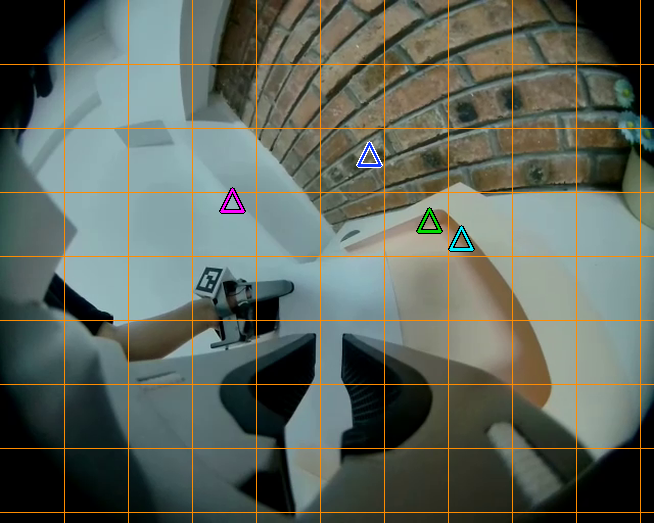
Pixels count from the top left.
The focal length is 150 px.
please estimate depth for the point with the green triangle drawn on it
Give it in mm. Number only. 222
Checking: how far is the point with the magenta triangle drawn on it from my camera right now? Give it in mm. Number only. 434
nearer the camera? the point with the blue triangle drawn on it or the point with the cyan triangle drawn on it point with the cyan triangle drawn on it
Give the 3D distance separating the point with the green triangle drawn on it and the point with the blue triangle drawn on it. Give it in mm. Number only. 192
